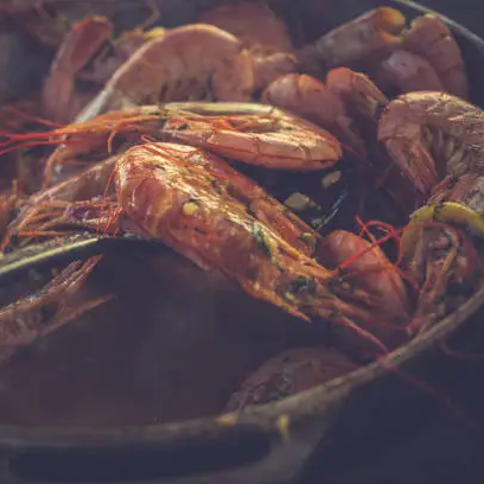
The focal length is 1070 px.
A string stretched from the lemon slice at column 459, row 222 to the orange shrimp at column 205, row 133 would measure 124 mm.
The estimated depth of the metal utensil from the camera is 455 mm.
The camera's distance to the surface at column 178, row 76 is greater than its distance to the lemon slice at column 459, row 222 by 159 mm.
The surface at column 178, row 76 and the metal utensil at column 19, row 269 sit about 211 mm from each other.
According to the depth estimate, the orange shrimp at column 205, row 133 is 509 mm from the camera.
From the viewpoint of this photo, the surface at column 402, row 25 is 607 mm away.
